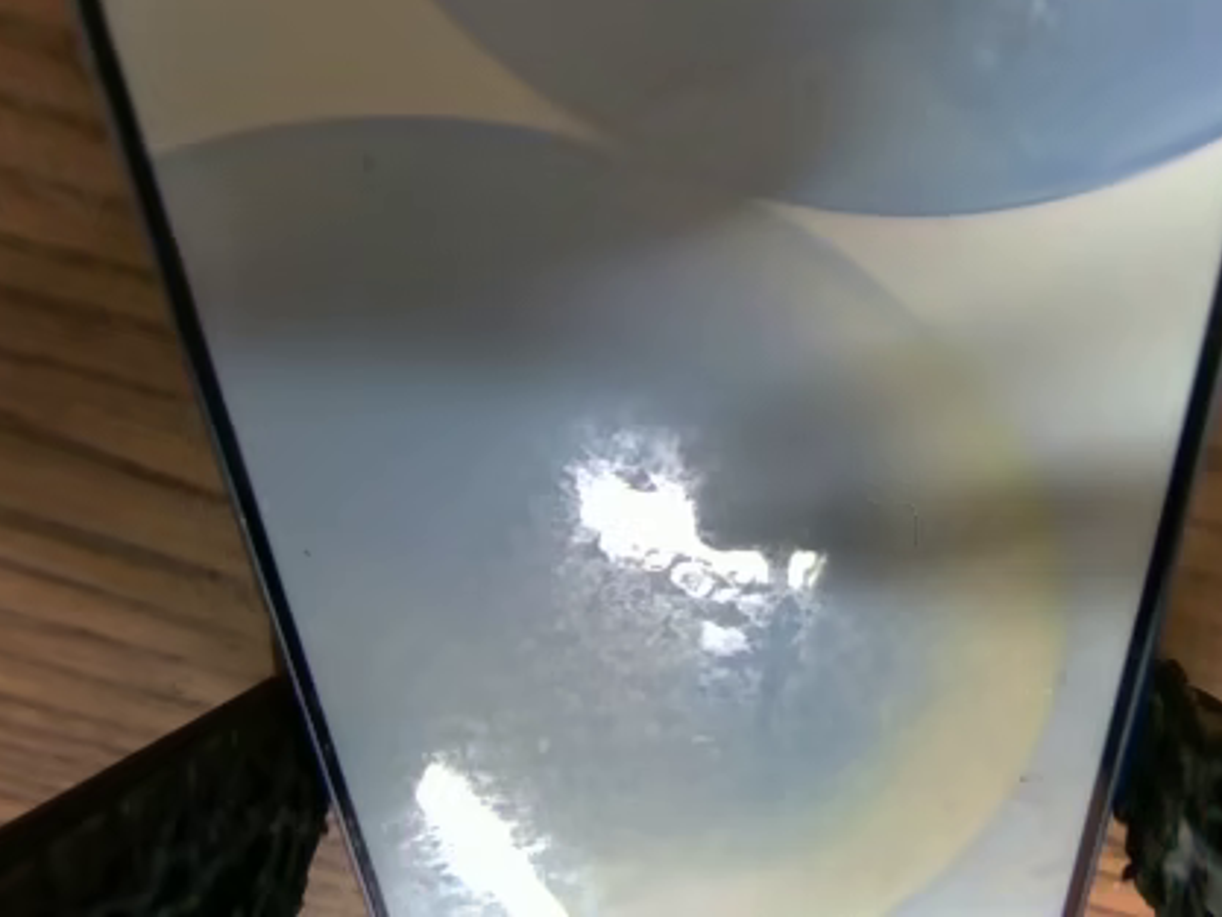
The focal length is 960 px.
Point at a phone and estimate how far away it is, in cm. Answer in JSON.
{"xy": [710, 183], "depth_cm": 5.9}
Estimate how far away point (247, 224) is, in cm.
6.1
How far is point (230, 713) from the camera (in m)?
0.08
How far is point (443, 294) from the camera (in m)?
0.06
